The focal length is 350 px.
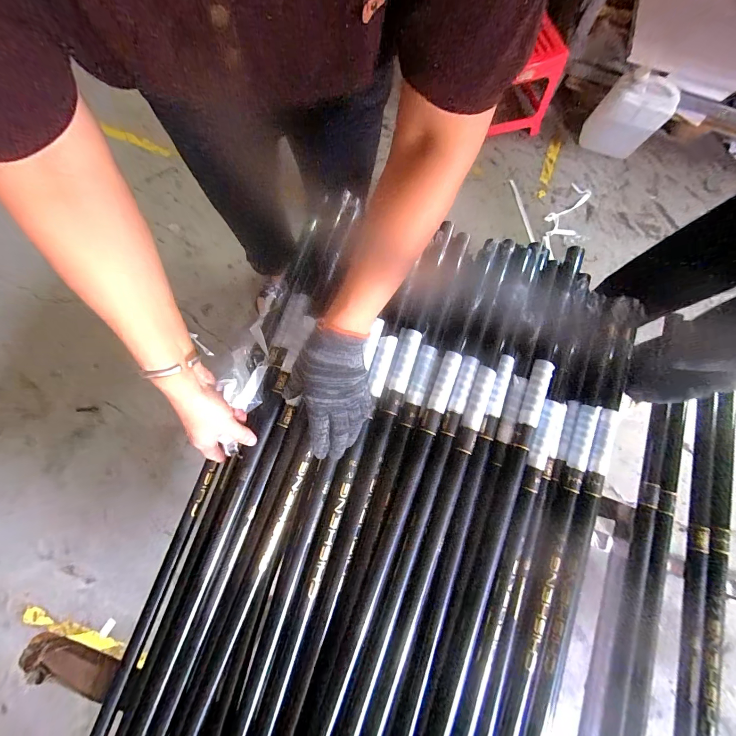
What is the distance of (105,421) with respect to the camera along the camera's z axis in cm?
106.1

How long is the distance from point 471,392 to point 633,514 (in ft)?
1.06

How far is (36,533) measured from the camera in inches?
38.23

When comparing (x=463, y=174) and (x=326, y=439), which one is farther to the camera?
(x=326, y=439)

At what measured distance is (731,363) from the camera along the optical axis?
467 mm

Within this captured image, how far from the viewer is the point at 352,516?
1.484 feet

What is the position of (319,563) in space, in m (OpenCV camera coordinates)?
(-0.061, 0.245, 0.433)

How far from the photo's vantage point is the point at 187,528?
18.92 inches

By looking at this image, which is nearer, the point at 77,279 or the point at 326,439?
the point at 77,279

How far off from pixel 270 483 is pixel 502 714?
40.8 centimetres

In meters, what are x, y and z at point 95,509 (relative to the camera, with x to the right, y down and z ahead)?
(-0.780, 0.405, 0.989)

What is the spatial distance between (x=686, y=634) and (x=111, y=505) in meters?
1.29

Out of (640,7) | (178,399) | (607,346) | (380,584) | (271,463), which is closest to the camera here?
(178,399)

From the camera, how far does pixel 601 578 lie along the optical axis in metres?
0.52

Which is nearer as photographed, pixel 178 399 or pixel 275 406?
pixel 178 399

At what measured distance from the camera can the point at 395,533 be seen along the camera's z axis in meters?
0.44

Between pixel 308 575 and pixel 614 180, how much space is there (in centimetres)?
170.6

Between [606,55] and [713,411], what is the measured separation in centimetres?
137.0

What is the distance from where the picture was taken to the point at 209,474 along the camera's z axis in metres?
0.49

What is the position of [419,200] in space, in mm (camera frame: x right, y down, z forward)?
(48, -156, 323)

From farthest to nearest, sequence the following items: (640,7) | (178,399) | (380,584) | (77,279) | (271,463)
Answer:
(640,7) > (271,463) > (380,584) > (178,399) > (77,279)

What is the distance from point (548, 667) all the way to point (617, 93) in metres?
1.65

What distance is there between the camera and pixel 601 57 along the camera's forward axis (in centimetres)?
121.3
